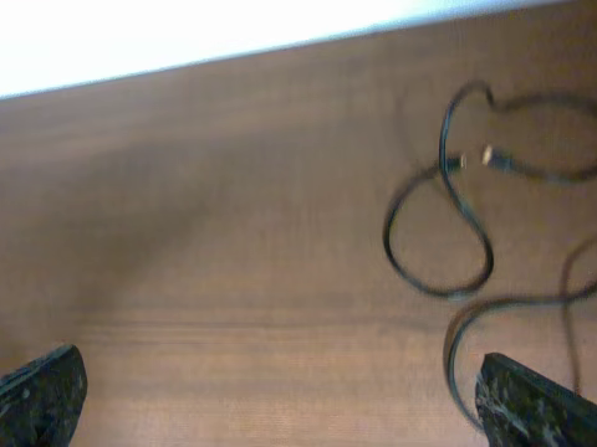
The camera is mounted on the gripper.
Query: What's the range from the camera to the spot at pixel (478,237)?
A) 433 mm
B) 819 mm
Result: A
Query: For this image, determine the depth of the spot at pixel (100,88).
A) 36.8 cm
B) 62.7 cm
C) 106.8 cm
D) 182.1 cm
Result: B
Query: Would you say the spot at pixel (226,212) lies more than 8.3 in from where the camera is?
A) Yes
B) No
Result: A
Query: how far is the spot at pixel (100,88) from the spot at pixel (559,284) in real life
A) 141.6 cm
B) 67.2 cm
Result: B
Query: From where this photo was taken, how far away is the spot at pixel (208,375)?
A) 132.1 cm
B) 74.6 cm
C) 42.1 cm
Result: C
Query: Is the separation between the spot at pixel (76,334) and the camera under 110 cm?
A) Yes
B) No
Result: A
